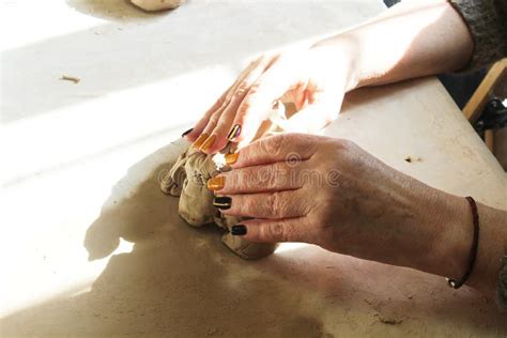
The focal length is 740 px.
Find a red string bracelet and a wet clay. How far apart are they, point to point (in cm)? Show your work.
Red string bracelet: pixel (473, 248), depth ≈ 50.8 cm
Wet clay: pixel (202, 199), depth ≈ 54.9 cm
Difference in the image plane ≈ 19.0 cm
Depth difference = 54.9 - 50.8 = 4.1 cm
Total distance = √(difference in the image plane² + depth difference²) = √(19.0² + 4.1²) = 19.4 cm
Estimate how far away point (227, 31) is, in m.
0.720
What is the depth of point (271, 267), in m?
0.549
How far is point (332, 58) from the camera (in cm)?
59.7
